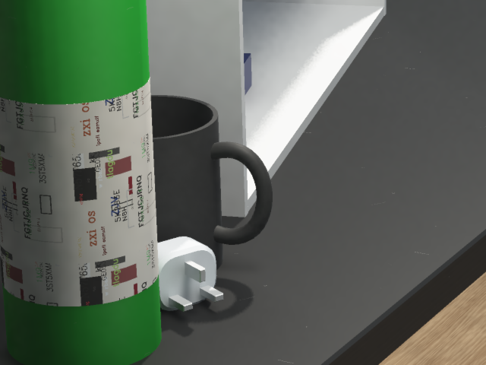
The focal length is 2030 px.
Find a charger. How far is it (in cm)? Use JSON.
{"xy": [186, 274], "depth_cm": 118.8}
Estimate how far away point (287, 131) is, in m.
1.471
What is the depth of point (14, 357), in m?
1.138
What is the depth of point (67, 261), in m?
1.096
